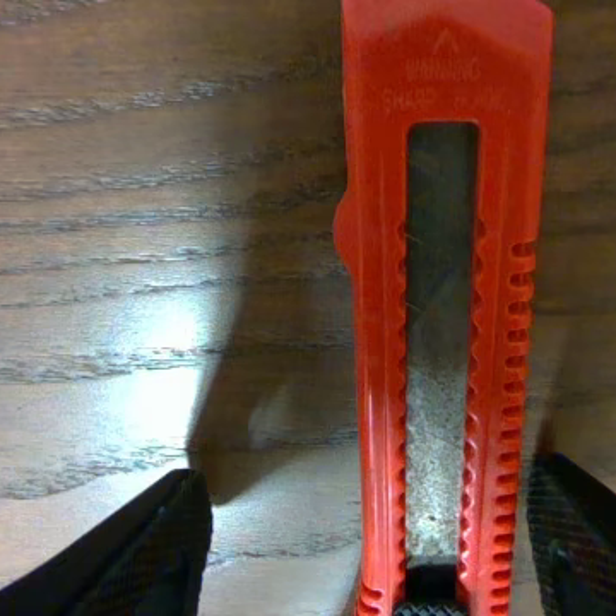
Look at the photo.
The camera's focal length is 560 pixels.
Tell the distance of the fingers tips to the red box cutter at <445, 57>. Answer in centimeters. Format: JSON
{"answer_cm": 7.1}
